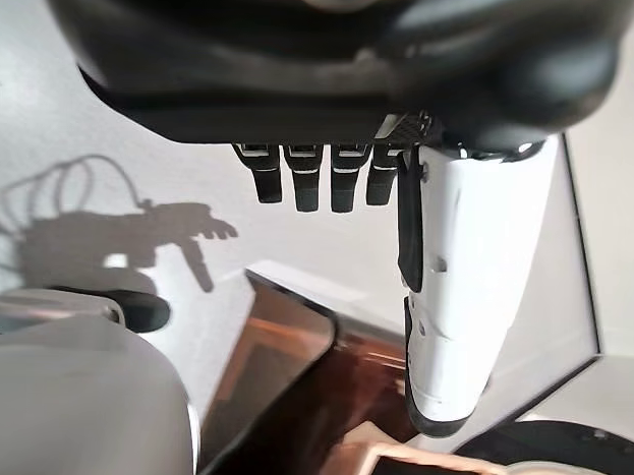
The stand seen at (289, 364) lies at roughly 0.659 metres from the camera.
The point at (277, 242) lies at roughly 0.674 metres from the camera.
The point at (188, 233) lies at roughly 0.592 metres from the camera.
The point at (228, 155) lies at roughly 0.644 metres from the camera.
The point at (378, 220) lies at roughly 0.805 metres from the camera.
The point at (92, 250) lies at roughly 0.520 metres from the camera.
